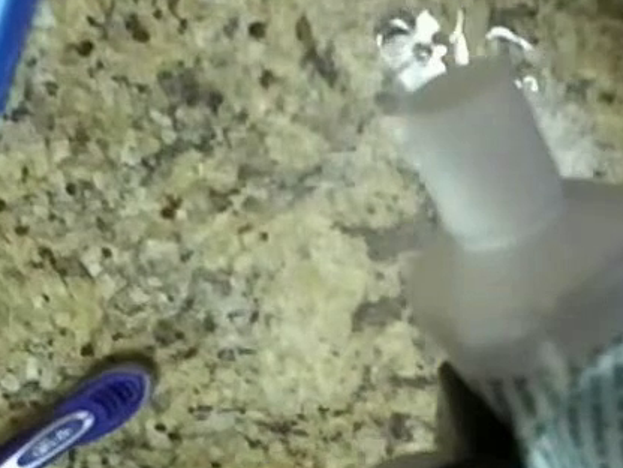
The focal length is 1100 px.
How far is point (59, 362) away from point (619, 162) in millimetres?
177

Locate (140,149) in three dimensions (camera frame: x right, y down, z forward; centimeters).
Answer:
(-4.6, -2.2, 30.1)

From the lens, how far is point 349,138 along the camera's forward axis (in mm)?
283

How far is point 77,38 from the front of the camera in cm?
29.3

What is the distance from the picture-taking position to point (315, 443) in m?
0.325

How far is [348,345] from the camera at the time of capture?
0.308 metres

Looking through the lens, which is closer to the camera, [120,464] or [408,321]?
[408,321]

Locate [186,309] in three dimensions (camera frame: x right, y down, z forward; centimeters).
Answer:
(-3.6, 2.2, 31.8)

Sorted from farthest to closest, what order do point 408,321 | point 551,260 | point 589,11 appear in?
point 408,321 > point 589,11 > point 551,260

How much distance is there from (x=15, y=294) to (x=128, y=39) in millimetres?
90

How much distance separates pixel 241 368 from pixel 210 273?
0.031 metres

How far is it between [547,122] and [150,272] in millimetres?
120

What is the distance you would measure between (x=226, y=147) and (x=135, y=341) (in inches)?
2.77

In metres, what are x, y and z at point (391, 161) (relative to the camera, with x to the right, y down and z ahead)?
(0.021, -0.018, 0.282)

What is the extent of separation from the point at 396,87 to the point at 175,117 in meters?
0.060

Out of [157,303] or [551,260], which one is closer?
[551,260]

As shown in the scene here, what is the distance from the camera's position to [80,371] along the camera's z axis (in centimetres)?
33.7

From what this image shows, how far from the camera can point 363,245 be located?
294 millimetres

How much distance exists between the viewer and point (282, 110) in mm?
286

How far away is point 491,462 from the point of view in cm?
12.8

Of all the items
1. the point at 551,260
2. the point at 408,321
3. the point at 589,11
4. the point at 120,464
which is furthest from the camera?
the point at 120,464

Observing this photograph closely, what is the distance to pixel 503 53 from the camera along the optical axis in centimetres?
26.4
